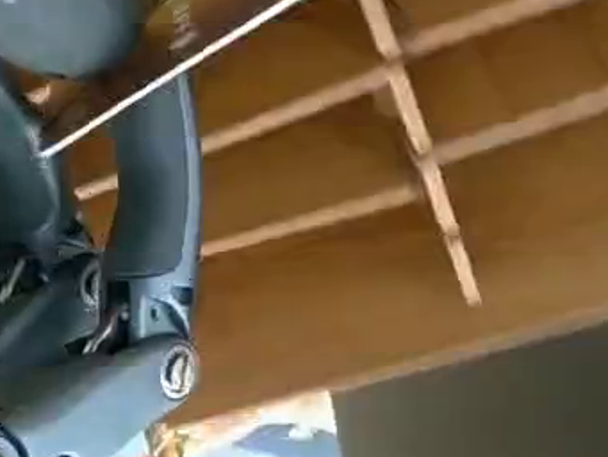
nearer of point column 460, row 309 and point column 571, row 352: Point column 460, row 309.
point column 585, row 313 depth estimate: 0.216 meters.
point column 498, row 168 distance from point column 248, row 325: 0.085 meters.
true distance point column 348, row 309 to point column 389, row 16: 0.092 meters.
point column 248, row 325 depth value: 0.239 meters.
point column 389, row 16/point column 348, row 309 farther from lens: Point column 348, row 309.
point column 498, row 168 depth (from camera): 0.238 meters.
